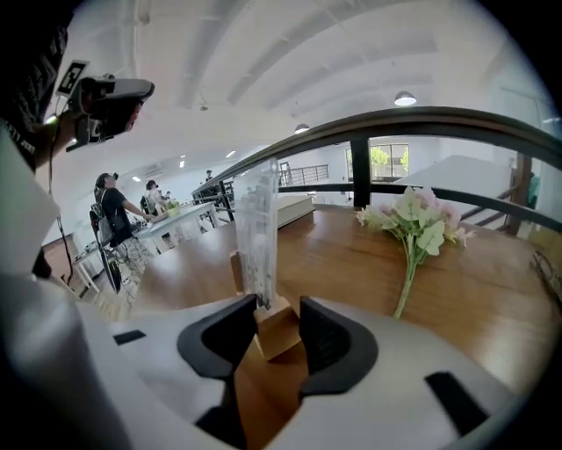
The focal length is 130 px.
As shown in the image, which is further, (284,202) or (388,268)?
(284,202)

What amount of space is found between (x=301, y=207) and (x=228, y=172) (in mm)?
951

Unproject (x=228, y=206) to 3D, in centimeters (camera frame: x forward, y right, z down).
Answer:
(145.2, -60.4, -26.0)

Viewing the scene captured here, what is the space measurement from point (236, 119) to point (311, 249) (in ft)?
17.24

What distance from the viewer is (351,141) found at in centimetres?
35.5

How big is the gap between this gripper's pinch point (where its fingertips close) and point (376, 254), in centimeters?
18.0

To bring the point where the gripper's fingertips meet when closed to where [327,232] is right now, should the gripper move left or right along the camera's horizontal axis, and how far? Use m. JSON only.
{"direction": "right", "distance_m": 0.113}

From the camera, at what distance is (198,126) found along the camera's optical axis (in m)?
3.14

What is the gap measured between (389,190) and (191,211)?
1.41m

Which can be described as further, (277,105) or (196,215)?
(277,105)

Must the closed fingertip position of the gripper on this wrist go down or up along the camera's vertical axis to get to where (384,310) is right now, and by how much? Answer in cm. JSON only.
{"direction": "down", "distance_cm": 3.3}

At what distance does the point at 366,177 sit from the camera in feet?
1.23

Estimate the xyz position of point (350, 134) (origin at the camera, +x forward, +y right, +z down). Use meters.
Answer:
(0.343, 0.222, -0.303)

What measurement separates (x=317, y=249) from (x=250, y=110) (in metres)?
5.49

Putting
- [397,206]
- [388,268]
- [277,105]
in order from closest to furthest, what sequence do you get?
[388,268]
[397,206]
[277,105]

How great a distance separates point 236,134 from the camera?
3845 millimetres

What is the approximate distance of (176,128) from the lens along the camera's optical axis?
282.8cm

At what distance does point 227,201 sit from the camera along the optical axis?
143.5 cm

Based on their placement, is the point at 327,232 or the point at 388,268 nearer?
the point at 388,268

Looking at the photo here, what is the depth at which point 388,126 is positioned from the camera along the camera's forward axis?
0.26 meters

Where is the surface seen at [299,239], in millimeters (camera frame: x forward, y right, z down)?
(289, 41, 24)

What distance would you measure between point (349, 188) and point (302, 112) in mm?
5796

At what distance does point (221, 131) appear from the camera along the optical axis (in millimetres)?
3581

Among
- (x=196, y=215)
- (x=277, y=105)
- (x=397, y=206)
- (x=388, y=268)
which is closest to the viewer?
(x=388, y=268)

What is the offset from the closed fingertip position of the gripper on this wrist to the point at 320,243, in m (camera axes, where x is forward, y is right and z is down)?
(0.151, 0.084, -0.024)

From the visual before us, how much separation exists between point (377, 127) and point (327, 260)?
41.1 centimetres

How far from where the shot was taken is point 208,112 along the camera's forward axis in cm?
308.8
